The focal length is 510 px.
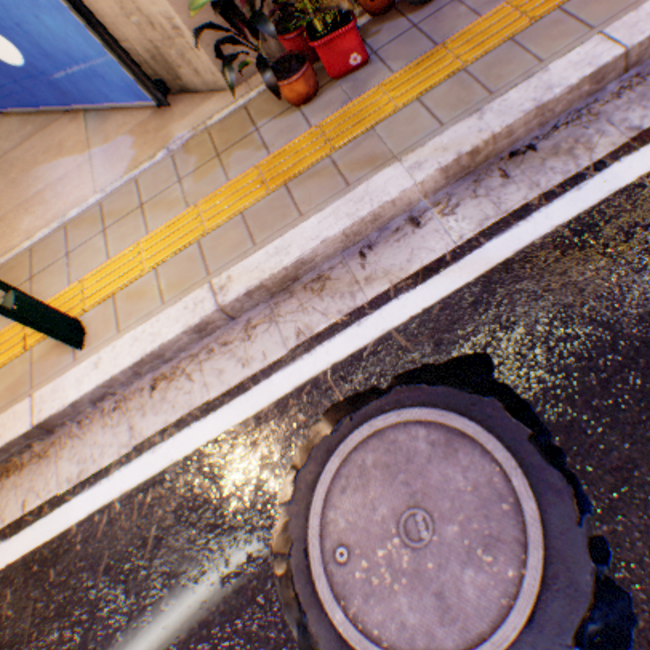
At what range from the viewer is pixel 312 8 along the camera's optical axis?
10.2ft

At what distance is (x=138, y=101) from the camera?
4229 mm

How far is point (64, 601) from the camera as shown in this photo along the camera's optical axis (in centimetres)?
299

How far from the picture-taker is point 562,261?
8.31ft

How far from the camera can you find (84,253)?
3.88 m

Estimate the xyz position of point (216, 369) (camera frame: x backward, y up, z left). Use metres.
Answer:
(-3.17, -0.24, 0.64)

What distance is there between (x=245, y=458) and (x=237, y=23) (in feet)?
8.74

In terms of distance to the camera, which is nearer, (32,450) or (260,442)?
(260,442)

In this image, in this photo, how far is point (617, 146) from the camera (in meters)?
2.63

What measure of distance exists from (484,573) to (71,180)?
4257mm

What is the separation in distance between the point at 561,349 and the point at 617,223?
2.42 ft

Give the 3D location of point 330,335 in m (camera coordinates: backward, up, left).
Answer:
(-2.94, -0.04, -0.04)

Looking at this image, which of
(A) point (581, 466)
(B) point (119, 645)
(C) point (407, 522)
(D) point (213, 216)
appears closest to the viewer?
(A) point (581, 466)

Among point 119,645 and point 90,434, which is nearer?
point 119,645

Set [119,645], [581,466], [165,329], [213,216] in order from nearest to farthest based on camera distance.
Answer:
[581,466], [119,645], [165,329], [213,216]

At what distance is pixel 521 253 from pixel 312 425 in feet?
4.66

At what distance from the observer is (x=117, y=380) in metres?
3.28

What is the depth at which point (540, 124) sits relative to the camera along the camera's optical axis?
9.28ft

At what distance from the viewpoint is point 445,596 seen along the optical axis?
87.6 inches

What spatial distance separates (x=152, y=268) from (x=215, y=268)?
1.73 ft

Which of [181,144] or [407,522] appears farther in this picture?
[181,144]

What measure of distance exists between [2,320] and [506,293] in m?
3.58

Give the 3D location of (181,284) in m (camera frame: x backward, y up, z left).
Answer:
(-3.31, 0.28, 0.91)
